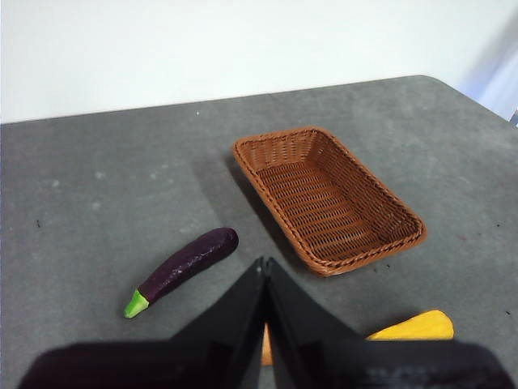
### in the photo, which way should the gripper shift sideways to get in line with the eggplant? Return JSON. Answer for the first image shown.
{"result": "left"}

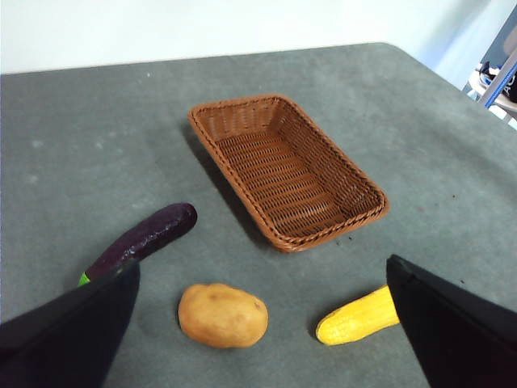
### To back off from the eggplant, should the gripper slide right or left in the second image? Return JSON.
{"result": "right"}

